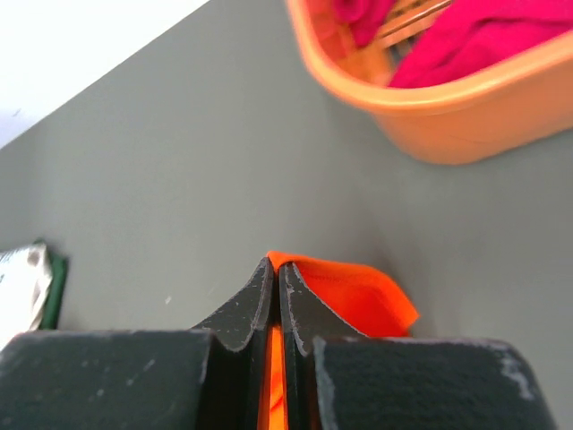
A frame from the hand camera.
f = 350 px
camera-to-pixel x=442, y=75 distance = 25cm.
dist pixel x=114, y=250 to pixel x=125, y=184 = 10cm.
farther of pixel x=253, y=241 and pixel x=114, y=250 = Pixel x=114, y=250.
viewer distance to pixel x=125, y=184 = 51cm.
